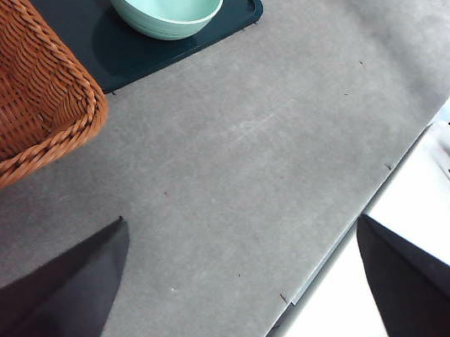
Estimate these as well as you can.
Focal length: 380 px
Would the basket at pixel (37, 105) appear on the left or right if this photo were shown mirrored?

Right.

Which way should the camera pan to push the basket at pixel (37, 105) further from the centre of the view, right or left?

Right.

